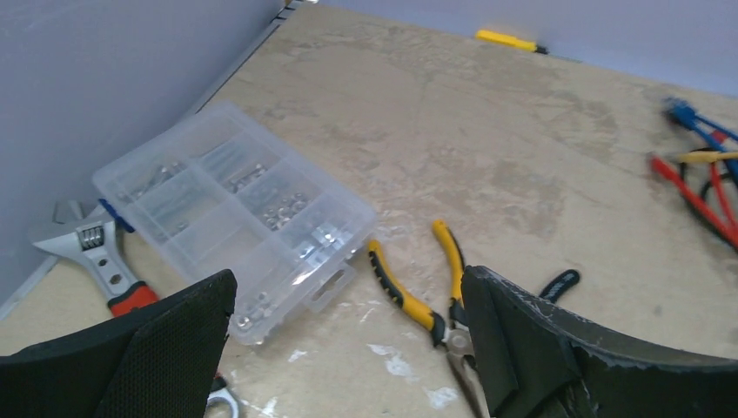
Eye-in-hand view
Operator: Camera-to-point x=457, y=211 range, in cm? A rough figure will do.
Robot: Approx. 35 cm.
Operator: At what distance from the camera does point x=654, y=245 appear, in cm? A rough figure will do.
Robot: Approx. 33 cm.
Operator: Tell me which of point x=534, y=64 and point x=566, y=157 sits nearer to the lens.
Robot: Point x=566, y=157.
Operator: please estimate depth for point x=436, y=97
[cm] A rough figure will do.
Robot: Approx. 44 cm.
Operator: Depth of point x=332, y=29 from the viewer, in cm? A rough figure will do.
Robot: Approx. 52 cm.
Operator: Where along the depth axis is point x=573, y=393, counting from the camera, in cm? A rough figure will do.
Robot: Approx. 7 cm.
